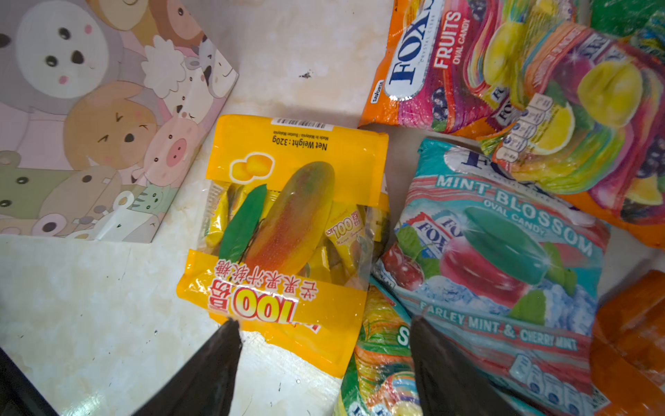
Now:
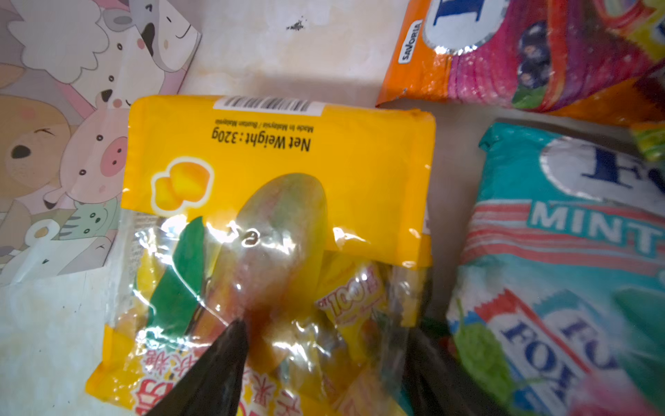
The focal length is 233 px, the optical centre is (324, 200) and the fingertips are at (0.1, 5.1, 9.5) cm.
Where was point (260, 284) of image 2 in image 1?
[295, 221]
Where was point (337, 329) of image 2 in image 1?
[337, 248]
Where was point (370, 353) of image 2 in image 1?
[355, 261]
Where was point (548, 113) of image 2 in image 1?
[450, 134]
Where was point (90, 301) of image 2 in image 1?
[134, 268]
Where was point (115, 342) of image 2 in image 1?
[196, 259]
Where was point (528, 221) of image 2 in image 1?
[435, 184]
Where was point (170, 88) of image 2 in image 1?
[215, 109]
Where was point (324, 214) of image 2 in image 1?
[333, 182]
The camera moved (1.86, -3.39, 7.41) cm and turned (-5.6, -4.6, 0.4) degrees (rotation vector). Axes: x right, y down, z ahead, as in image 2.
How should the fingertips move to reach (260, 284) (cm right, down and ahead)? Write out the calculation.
Match in image 1: (295, 221)
Lens distortion: small
With the camera's turn undone = (295, 221) rotated by (5.6, 4.6, -0.4) degrees = (314, 198)
Disparity in y = 198 − 284 = -86 px
Pixels from centre = 198 − 200 = -2 px
Depth = (focal length × move down − pixels from centre × move ahead) / disparity = (233 × (-3.39) − (-2) × 7.41) / (-86) = (-789.87 − (-14.82)) / (-86) = -775.05 / (-86) = 9.0 cm
Right of the camera ≈ -2.5 cm
Down from the camera ≈ 3.0 cm
Offset = (right, down, depth) − fingertips = (-2.5, 3.0, 9.0) − (0.1, 5.1, 9.5) = (-2.6, -2.1, -0.5) cm
Would closing now pinch that exact spot? no
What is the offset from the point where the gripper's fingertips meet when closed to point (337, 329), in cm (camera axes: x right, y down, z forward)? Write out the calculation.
Match in image 1: (337, 248)
Lens distortion: small
With the camera's turn undone = (337, 248) rotated by (5.6, 4.6, -0.4) degrees = (356, 225)
Disparity in y = 225 − 329 = -104 px
Pixels from centre = 225 − 200 = 25 px
Depth = (focal length × move down − pixels from centre × move ahead) / disparity = (233 × (-3.39) − 25 × 7.41) / (-104) = (-789.87 − 185.25) / (-104) = -975.12 / (-104) = 9.4 cm
Right of the camera ≈ 0.6 cm
Down from the camera ≈ 4.9 cm
Offset = (right, down, depth) − fingertips = (0.6, 4.9, 9.4) − (0.1, 5.1, 9.5) = (0.5, -0.2, -0.1) cm
Would closing now pinch that exact spot? yes
